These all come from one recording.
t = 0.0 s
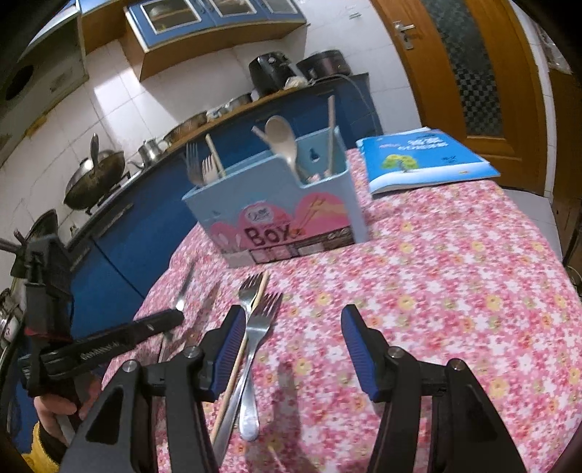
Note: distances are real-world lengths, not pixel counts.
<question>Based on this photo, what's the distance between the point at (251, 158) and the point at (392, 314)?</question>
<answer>22.4cm.</answer>
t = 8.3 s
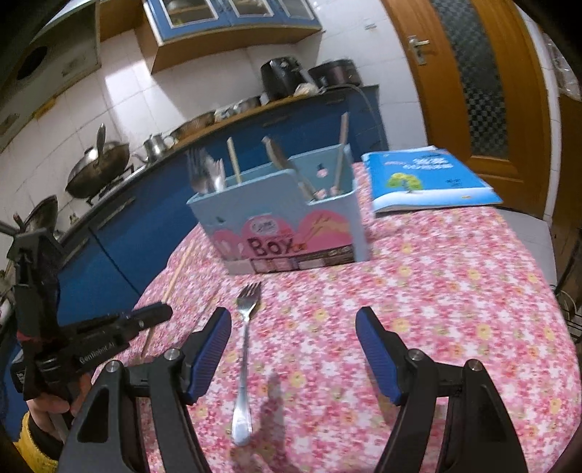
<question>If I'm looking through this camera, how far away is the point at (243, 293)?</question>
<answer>24.3cm.</answer>
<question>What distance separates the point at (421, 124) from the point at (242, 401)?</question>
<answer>152.6cm.</answer>
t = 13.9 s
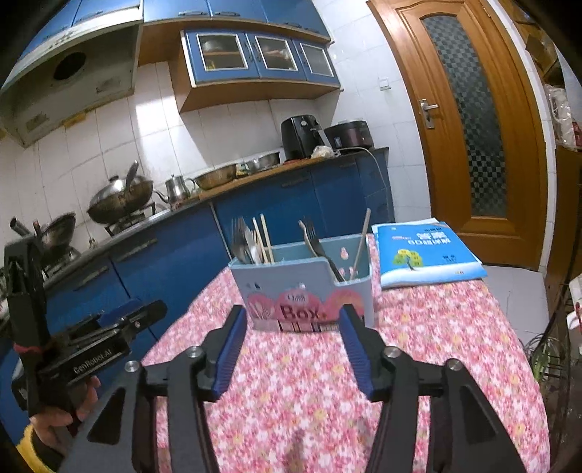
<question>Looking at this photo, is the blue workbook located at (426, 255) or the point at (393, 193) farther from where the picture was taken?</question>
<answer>The point at (393, 193).</answer>
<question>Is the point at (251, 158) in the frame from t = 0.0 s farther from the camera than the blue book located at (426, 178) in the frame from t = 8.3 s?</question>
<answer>No.</answer>
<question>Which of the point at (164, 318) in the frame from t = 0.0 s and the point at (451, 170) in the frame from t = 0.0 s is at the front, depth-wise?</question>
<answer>The point at (164, 318) in the frame from t = 0.0 s.</answer>
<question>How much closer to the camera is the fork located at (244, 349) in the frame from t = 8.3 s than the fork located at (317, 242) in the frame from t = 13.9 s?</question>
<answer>10.9cm.</answer>
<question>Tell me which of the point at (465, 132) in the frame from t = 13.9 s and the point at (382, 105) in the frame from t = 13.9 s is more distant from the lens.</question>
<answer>The point at (382, 105) in the frame from t = 13.9 s.</answer>
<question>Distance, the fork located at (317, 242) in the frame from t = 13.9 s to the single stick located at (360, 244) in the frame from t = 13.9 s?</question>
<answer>5.8cm.</answer>
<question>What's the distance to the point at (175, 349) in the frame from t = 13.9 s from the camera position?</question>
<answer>32.2cm.</answer>
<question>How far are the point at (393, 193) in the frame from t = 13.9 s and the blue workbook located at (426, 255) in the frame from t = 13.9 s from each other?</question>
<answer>125.3cm.</answer>
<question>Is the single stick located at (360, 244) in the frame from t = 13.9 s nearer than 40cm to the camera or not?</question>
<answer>Yes.</answer>
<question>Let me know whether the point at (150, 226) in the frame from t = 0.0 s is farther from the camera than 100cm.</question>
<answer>No.</answer>
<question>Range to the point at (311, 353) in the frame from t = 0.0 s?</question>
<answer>15.2cm.</answer>
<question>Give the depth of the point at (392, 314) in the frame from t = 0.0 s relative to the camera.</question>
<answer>14.5cm.</answer>
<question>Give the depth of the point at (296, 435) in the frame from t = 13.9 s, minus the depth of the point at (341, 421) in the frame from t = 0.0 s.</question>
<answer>5.7cm.</answer>
